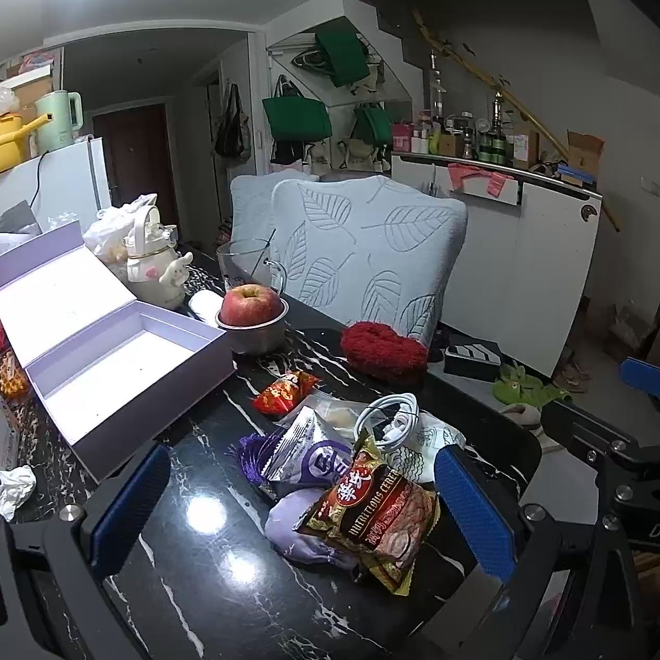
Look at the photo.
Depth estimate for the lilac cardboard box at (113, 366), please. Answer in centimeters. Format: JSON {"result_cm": 41.3}
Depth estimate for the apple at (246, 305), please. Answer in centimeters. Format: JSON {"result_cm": 37.7}
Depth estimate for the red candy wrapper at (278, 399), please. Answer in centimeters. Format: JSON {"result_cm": 31.2}
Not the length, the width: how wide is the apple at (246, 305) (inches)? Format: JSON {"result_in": 3.0}
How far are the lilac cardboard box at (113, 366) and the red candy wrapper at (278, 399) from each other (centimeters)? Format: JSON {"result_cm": 27.2}
